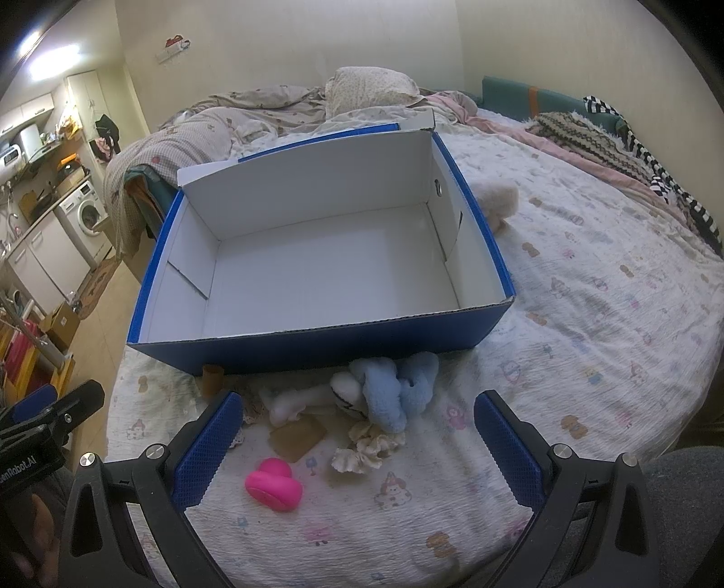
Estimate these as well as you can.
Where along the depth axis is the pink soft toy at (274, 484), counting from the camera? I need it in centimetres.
17.5 centimetres
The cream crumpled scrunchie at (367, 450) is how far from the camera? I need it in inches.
7.4 inches
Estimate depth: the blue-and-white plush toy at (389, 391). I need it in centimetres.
19.3 centimetres
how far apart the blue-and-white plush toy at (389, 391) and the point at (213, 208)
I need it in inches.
13.2 inches
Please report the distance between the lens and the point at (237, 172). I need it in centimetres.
29.0 centimetres
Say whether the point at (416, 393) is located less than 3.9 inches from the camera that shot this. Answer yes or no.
no
